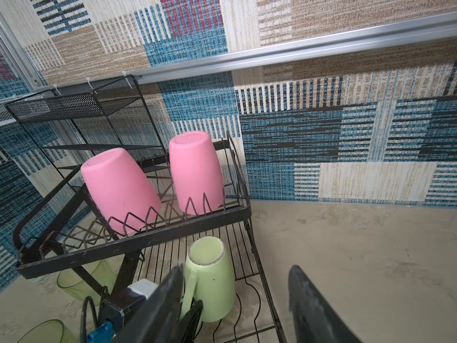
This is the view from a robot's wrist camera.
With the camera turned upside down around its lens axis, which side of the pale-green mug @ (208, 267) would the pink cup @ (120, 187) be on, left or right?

Right

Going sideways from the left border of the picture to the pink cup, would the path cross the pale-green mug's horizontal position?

No

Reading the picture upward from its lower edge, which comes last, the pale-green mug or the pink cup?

The pink cup

